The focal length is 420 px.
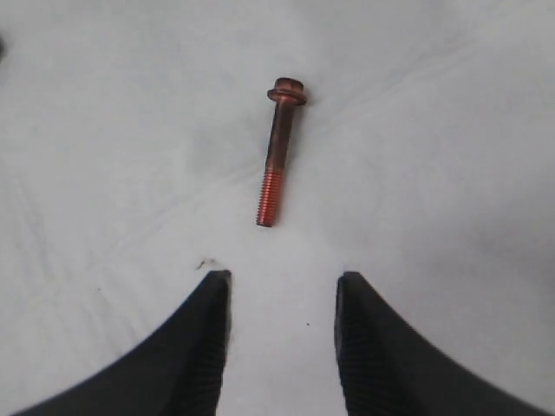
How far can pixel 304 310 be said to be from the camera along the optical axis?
0.214 meters

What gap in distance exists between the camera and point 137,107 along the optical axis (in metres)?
0.242

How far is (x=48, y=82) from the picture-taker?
249mm

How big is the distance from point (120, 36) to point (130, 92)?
3.6 centimetres

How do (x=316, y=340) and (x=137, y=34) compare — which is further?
(x=137, y=34)

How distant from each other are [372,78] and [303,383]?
0.162 meters

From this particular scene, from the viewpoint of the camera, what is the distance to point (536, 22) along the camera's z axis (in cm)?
23.1

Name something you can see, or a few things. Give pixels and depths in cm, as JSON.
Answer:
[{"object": "copper-coloured flange bolt", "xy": [277, 156], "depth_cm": 22.4}]

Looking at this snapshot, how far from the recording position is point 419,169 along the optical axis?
0.222 meters

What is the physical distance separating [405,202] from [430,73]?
73mm

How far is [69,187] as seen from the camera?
0.236 meters

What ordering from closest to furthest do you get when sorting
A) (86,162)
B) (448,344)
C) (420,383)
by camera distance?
(420,383), (448,344), (86,162)

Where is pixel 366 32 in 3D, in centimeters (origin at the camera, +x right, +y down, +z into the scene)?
(4.6, -8.8, 23.8)

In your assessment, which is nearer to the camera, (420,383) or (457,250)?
(420,383)

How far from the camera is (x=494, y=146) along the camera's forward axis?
221 millimetres

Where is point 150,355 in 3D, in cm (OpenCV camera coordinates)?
(-2.3, 2.8, 7.3)

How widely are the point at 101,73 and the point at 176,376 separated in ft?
0.731

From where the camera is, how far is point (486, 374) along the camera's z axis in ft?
0.662
